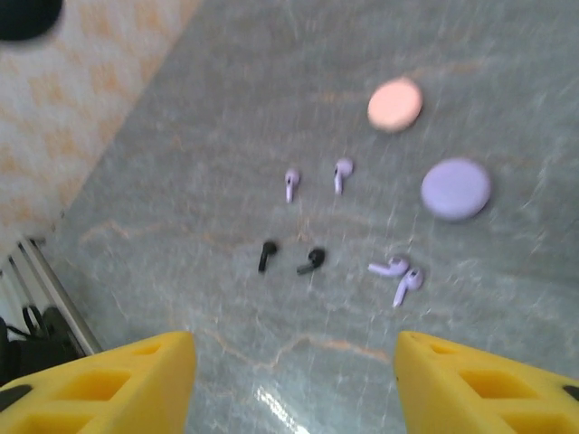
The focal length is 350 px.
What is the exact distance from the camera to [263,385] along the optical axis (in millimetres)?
309

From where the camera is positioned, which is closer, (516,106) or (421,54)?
(516,106)

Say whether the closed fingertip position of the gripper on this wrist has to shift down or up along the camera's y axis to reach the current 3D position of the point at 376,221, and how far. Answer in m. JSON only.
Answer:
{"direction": "up", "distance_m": 0.029}

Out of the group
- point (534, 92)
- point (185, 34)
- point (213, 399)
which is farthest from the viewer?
point (185, 34)

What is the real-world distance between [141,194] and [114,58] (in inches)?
12.41

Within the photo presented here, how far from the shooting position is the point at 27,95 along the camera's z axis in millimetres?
576

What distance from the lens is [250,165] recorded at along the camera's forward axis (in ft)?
1.363

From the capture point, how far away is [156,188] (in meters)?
0.493

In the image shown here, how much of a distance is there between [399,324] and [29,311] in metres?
0.495

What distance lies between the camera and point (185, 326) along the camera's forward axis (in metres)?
0.376

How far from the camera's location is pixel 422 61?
0.349 meters

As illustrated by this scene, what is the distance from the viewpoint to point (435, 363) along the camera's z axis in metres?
0.071

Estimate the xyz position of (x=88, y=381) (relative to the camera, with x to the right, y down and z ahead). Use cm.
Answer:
(-4.1, 3.3, 7.0)

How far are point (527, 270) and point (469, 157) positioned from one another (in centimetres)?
10.0

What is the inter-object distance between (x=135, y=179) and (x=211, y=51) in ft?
0.763

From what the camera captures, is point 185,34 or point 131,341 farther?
point 185,34

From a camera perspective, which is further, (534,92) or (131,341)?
(131,341)

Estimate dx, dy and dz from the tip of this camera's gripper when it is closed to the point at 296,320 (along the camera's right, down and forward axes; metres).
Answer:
(0.002, 0.060, 0.223)

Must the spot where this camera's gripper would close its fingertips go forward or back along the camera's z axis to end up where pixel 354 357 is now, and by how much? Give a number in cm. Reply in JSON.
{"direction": "forward", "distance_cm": 18.6}

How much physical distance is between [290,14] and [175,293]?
397 millimetres

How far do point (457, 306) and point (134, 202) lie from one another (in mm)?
437

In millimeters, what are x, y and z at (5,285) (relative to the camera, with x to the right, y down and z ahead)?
(-495, 123, 604)

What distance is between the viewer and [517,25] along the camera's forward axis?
0.313 m

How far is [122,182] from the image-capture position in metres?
0.544

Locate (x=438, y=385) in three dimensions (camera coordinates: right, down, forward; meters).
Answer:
(0.028, 0.033, 0.067)

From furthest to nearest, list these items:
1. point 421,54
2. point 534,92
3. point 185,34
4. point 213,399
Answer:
point 185,34
point 421,54
point 213,399
point 534,92

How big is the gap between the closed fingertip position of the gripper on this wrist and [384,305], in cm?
20.6
